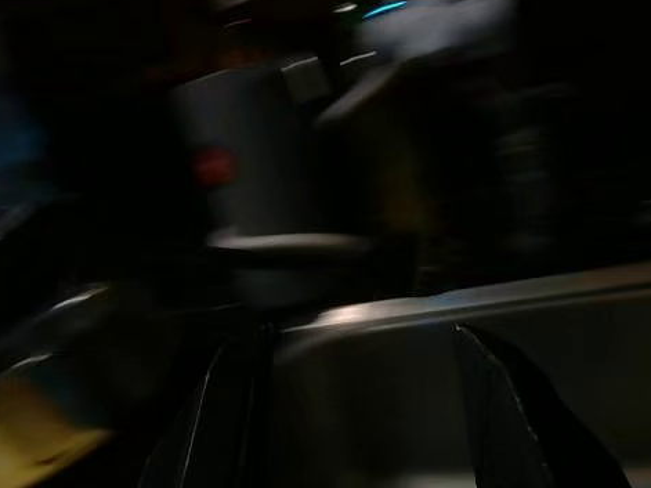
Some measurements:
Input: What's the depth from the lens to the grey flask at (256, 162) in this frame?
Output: The estimated depth of the grey flask at (256, 162) from the camera is 52.6 centimeters.
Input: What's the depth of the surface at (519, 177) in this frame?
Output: The estimated depth of the surface at (519, 177) from the camera is 50.8 centimeters.
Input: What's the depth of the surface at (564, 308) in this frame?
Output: The estimated depth of the surface at (564, 308) from the camera is 46.0 centimeters.
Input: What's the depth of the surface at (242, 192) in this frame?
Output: The estimated depth of the surface at (242, 192) from the camera is 53.6 centimeters.
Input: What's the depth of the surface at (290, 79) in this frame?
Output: The estimated depth of the surface at (290, 79) from the camera is 52.2 centimeters.
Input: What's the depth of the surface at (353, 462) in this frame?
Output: The estimated depth of the surface at (353, 462) from the camera is 54.4 centimeters.
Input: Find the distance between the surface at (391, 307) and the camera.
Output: Relative to the camera, the surface at (391, 307) sits at a depth of 53.0 centimeters.
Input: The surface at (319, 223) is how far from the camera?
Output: The surface at (319, 223) is at a depth of 55.5 centimeters.
